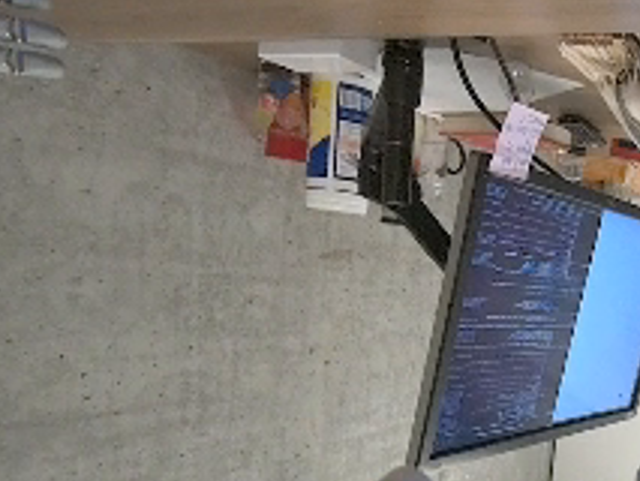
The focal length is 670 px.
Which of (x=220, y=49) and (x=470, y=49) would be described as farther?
(x=220, y=49)

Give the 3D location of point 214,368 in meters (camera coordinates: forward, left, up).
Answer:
(1.337, 0.177, -0.219)

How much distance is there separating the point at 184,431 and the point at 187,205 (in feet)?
1.174

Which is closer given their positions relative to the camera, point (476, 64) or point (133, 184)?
point (476, 64)

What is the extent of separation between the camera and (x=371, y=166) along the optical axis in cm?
107.0

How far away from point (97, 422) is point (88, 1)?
58.0 centimetres

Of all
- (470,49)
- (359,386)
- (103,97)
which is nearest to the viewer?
(470,49)

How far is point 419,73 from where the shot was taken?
0.858 meters

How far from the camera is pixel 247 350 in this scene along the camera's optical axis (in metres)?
1.389

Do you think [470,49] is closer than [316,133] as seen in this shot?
Yes

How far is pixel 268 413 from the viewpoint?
142.4 centimetres

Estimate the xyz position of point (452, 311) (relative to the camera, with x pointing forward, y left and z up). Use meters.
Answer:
(0.791, -0.152, -0.074)

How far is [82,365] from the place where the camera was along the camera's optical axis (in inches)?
46.33

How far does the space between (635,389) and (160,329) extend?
2.770 ft

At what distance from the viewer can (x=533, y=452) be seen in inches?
91.87

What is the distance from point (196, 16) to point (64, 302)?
1.593 ft

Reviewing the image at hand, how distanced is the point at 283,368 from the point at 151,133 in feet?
1.514

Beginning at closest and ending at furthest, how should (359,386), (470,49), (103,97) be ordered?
1. (470,49)
2. (103,97)
3. (359,386)

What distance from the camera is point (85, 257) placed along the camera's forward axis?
3.887 feet

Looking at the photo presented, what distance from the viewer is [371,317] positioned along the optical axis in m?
1.636

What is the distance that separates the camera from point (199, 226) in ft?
4.326

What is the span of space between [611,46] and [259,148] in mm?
791

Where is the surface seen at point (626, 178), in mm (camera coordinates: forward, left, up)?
(1600, -757, 163)
